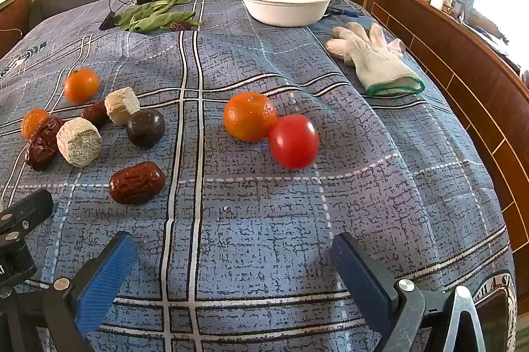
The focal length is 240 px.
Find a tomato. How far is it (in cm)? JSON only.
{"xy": [293, 137], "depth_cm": 12.4}
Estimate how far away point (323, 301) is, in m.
0.089
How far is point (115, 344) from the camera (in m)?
0.077
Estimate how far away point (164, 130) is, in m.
0.151
